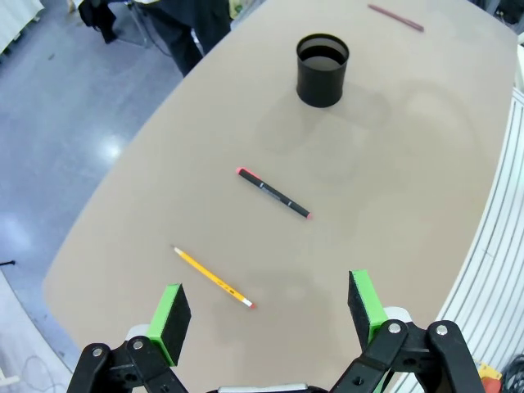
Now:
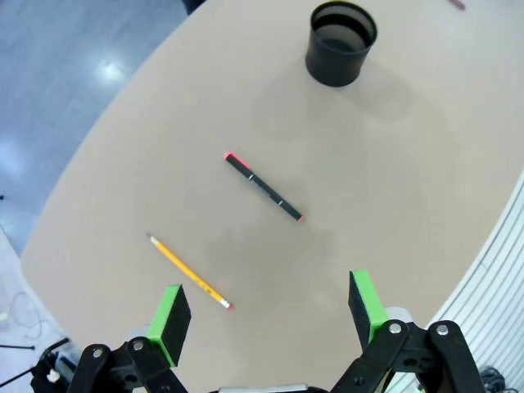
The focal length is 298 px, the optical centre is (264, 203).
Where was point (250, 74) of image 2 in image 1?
[252, 105]
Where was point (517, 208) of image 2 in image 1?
[510, 197]
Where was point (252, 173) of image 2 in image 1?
[262, 182]
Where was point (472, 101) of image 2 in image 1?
[441, 102]
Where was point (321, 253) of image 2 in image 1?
[331, 244]
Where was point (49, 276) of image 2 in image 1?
[71, 297]
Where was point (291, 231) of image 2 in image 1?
[301, 228]
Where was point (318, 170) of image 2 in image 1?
[319, 174]
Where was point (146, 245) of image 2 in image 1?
[170, 255]
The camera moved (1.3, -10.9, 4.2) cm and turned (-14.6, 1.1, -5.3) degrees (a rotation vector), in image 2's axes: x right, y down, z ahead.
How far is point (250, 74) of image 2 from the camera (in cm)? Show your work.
Same point in image 1: (252, 105)
Lens distortion: too large to triangulate
Depth by eye: about 41.0 cm
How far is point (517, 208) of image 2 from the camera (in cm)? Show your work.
Same point in image 1: (510, 197)
Lens distortion: too large to triangulate
Depth by eye: about 49.4 cm
